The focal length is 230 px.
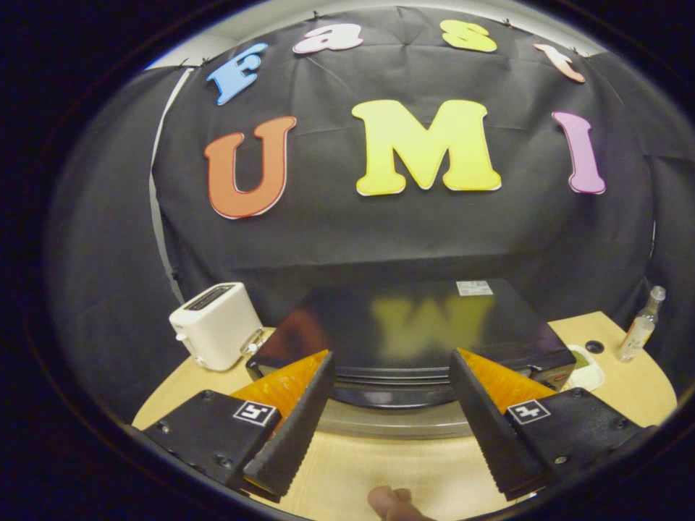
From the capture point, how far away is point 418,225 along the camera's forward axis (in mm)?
515

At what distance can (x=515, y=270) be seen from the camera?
485 millimetres

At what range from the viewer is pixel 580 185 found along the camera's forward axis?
36.5 centimetres

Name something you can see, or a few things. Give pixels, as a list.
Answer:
- toaster oven [416,325]

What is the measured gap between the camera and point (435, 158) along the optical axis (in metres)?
0.467

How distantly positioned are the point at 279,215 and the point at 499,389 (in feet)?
1.954

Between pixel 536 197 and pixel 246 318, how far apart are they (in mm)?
807

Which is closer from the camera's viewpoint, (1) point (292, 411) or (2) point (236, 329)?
(1) point (292, 411)

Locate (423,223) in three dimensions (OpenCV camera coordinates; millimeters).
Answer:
(172, -100, 512)

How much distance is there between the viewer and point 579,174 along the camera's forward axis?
35.3 cm

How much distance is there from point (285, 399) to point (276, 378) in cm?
2.3

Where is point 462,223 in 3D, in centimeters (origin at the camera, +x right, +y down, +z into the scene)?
(26.4, -10.0, 49.1)

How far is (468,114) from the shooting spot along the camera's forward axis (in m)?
0.414

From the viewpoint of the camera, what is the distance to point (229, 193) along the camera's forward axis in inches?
23.26

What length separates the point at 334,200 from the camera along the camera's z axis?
54.1 cm

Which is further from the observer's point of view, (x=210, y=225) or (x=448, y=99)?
(x=210, y=225)

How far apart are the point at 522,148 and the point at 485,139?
0.362 feet

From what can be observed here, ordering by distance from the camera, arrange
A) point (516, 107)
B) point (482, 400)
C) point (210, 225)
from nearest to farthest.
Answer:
point (482, 400) < point (516, 107) < point (210, 225)
